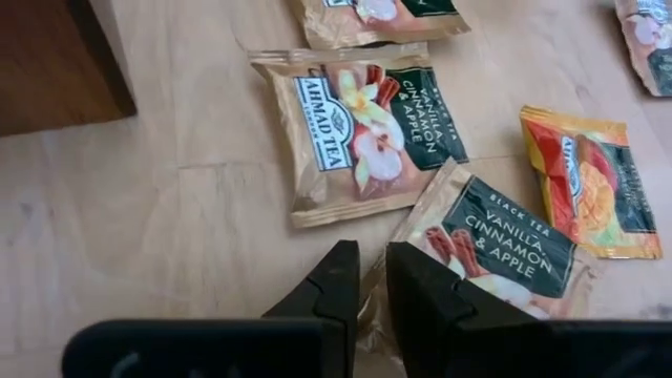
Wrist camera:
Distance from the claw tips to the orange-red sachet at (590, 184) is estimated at 10.1 cm.
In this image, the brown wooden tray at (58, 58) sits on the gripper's left.
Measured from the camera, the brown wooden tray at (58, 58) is 7.5 cm away.
